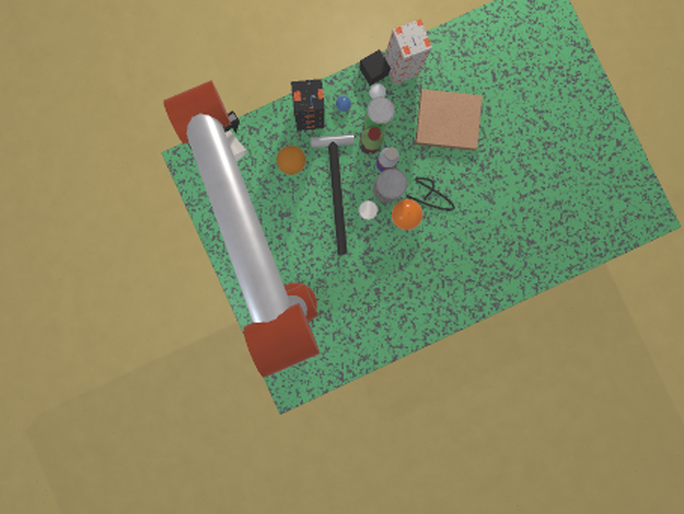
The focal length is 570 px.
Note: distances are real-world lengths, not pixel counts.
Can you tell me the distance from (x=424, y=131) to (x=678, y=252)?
4.434 feet

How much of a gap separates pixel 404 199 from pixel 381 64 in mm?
346

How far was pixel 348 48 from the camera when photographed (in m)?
2.192

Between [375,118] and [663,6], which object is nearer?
[375,118]

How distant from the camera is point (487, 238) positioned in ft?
4.905

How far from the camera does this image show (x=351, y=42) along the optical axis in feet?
7.192

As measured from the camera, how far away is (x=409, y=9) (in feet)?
7.221

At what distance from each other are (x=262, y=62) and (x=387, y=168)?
103.1cm

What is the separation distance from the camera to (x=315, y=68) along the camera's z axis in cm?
218.6

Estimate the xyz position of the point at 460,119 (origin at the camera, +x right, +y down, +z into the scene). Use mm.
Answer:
(302, -352, 1468)

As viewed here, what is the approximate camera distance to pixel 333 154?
1456 millimetres

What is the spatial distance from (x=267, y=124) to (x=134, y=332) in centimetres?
109.9

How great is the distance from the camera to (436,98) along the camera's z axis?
4.808 feet

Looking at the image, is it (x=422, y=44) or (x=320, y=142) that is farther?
(x=320, y=142)

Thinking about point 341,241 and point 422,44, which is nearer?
point 422,44

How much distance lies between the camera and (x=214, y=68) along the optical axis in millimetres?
2172

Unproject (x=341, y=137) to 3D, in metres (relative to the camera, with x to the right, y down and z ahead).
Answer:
(-0.002, -0.305, 1.456)
